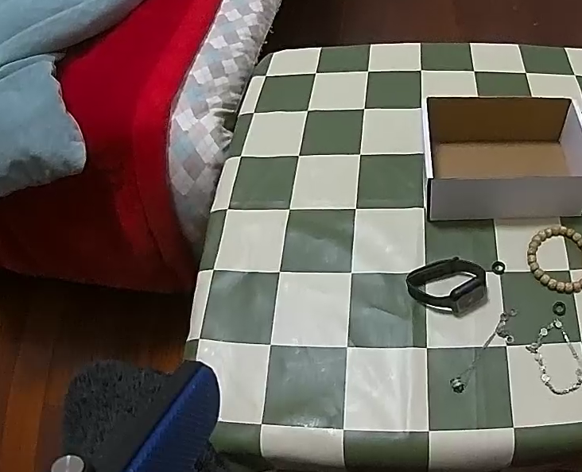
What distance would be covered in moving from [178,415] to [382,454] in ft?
1.138

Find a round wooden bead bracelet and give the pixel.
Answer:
(562,261)

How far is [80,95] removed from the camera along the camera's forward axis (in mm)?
673

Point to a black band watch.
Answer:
[446,286]

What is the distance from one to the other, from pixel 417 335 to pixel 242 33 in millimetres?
591

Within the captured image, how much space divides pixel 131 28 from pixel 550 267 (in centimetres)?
74.2

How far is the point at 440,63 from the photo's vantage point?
642mm

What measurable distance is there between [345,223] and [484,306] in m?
0.173

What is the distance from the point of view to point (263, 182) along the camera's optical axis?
582 mm

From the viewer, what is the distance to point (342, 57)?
68.5 cm

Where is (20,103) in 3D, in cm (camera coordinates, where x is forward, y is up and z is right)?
(59.1, 17.3, -39.0)

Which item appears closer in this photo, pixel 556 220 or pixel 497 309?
pixel 497 309

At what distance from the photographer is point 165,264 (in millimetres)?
756

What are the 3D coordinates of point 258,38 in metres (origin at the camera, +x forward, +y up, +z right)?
(0.816, 0.344, -0.070)

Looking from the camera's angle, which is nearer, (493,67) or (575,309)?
(575,309)

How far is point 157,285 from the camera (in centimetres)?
81.4

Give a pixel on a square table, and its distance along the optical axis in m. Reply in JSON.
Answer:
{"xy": [319, 303], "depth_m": 0.482}

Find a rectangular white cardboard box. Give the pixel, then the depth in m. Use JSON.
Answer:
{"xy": [510, 159], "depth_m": 0.525}

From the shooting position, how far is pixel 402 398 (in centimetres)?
41.2

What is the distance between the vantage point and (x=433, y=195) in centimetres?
46.8

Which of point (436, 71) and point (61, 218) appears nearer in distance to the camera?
point (436, 71)
